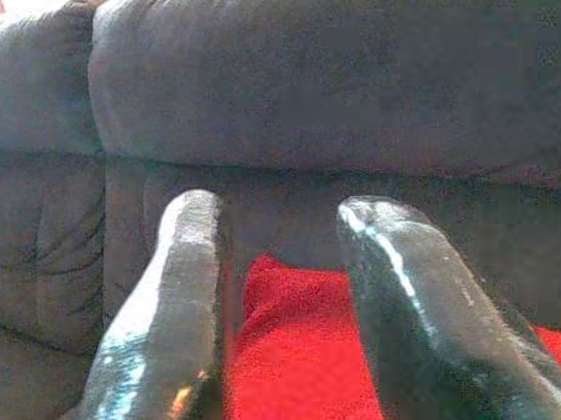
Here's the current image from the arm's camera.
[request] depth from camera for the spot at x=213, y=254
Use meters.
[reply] Around 0.071 meters
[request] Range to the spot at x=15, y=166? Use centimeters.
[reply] Around 76.0 centimeters
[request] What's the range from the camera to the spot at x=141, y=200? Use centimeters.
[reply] Around 61.3 centimeters
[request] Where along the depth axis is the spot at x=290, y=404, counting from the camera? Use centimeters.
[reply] Around 37.6 centimeters
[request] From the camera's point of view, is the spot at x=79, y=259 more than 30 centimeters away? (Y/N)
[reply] Y
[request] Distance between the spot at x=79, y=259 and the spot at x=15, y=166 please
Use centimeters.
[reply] Around 19.2 centimeters
